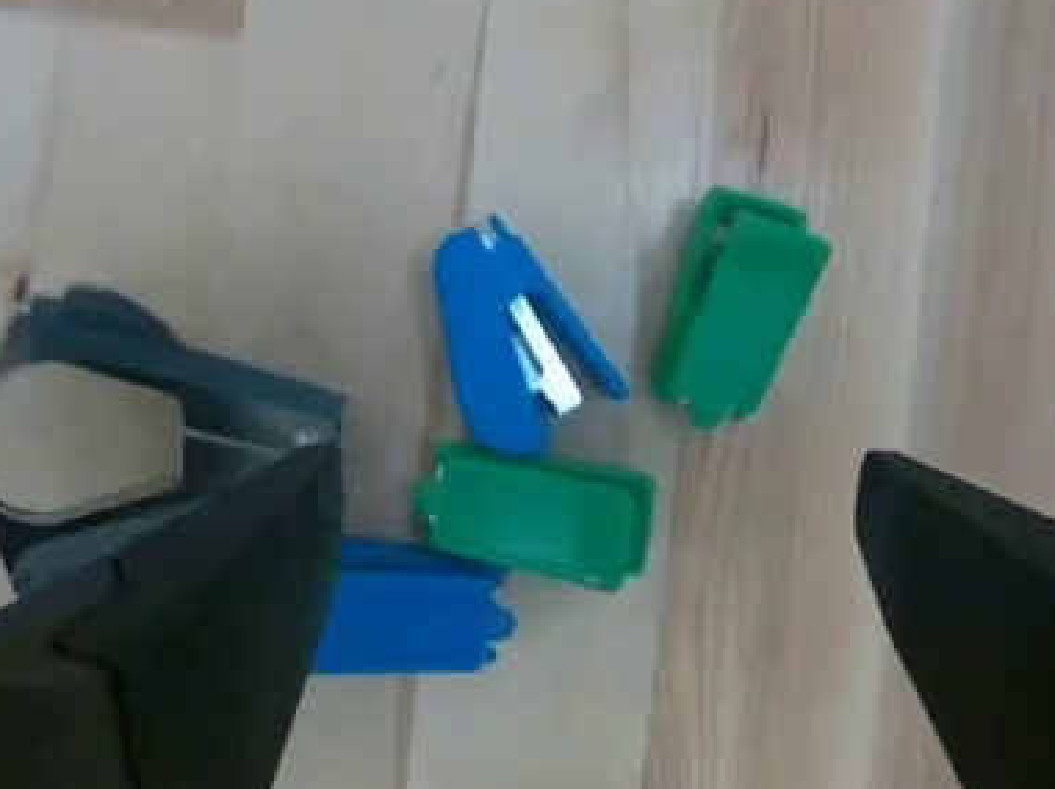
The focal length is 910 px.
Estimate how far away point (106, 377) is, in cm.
14.8
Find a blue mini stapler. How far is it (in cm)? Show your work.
Position in the image: (502, 297)
Edge pixels: (435, 253), (554, 416)
Apparent size = sqrt((554 - 435)**2 + (416 - 253)**2) = 202 px
Physical size ~ 3.4 cm
Distance from the camera = focal length * physical size / apparent size = 910 * 3.4 / 202 = 15.3 cm
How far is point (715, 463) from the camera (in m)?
0.169
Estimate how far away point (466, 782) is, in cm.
16.6
